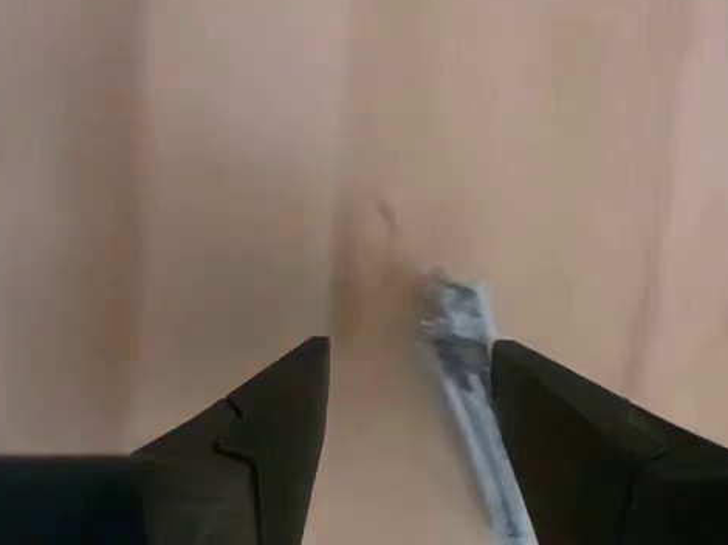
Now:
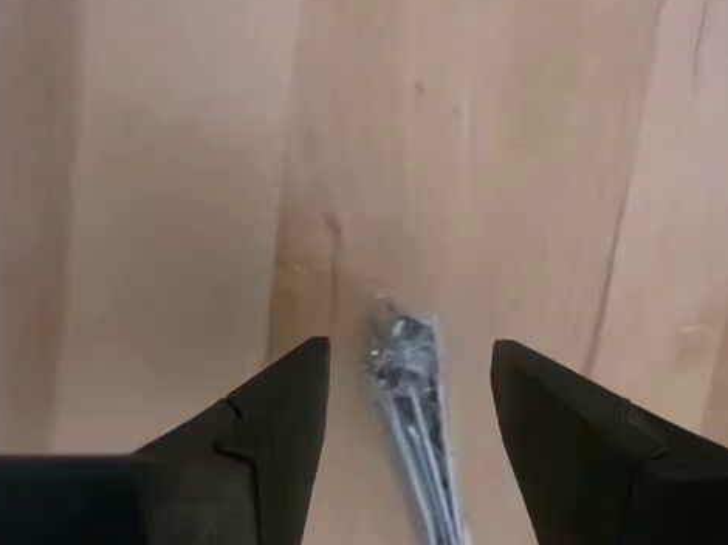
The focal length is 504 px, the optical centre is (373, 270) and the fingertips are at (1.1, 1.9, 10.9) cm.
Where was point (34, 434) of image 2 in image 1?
[111, 431]
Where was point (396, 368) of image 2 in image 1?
[447, 336]
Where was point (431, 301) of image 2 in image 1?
[480, 272]
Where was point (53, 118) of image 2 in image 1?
[121, 125]
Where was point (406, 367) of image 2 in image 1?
[458, 334]
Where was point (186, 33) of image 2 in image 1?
[239, 39]
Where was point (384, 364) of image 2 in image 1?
[435, 333]
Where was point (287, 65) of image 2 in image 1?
[334, 64]
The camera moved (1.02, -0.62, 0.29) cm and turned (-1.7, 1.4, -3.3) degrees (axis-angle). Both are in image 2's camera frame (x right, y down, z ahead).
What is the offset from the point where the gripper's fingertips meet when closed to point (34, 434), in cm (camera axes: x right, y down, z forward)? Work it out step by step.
In image 1: (111, 431)
Lens distortion: small
Without the rotation = (111, 431) rotated by (1.7, -1.4, 3.3) degrees = (89, 401)
Shift in x = 89 - 34 = 55 px
Pixels from centre = 89 - 373 = -284 px
Depth = (focal length * move right - pixels from centre * move ahead) / shift = (504 * 1.02 - (-284) * 0.29) / 55 = (514.08 - (-82.36)) / 55 = 596.44 / 55 = 10.8 cm
Right of the camera: about -7.4 cm
Down from the camera: about 3.6 cm
Offset = (right, down, depth) - fingertips = (-7.4, 3.6, 10.8) - (1.1, 1.9, 10.9) = (-8.5, 1.7, -0.1) cm
Between the fingers? no
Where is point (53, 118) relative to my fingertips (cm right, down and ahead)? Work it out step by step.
In image 1: (121, 125)
Lens distortion: small
Without the rotation = (121, 125) rotated by (1.7, -1.4, 3.3) degrees = (112, 92)
Shift in x = 112 - 53 = 59 px
Pixels from centre = 112 - 373 = -261 px
Depth = (focal length * move right - pixels from centre * move ahead) / shift = (504 * 1.02 - (-261) * 0.29) / 59 = (514.08 - (-75.69)) / 59 = 589.77 / 59 = 10.0 cm
Right of the camera = (x - centre x) * depth / focal length = (53 - 373) * 10.0 / 504 = -6.3 cm
Down from the camera = (y - centre y) * depth / focal length = (118 - 270) * 10.0 / 504 = -3.0 cm
Offset = (right, down, depth) - fingertips = (-6.3, -3.0, 10.0) - (1.1, 1.9, 10.9) = (-7.4, -4.9, -0.9) cm
Between the fingers? no
